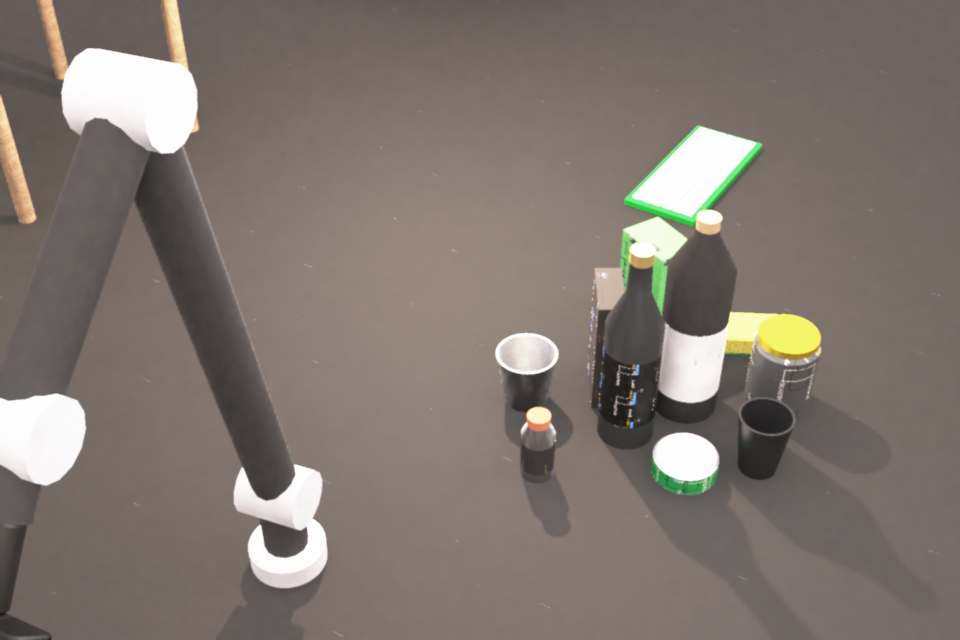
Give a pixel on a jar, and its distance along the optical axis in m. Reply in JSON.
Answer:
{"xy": [784, 361], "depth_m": 1.546}

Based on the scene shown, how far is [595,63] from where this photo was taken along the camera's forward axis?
2456 mm

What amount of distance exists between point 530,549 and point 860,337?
2.129 ft

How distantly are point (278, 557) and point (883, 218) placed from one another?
3.941ft

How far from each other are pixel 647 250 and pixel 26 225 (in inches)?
44.87

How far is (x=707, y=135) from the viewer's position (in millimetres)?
2186

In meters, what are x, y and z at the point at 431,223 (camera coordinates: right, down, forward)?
(-0.083, -0.164, 1.993)

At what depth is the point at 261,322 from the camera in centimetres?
178.6

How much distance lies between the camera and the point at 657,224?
5.555 ft

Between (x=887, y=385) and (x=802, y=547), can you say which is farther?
(x=887, y=385)

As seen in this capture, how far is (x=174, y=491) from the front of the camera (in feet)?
4.969

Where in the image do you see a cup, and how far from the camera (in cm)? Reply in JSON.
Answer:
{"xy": [759, 446], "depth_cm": 147.8}

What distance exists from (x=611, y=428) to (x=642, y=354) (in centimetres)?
13.8

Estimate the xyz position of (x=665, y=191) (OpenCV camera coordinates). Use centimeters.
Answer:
(32.3, -22.4, 203.6)

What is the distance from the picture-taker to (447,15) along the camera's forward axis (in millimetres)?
2646

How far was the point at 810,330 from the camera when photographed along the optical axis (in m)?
1.570

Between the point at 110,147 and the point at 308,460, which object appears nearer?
the point at 110,147

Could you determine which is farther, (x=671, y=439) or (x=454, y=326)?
(x=454, y=326)

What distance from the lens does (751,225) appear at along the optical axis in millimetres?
1983
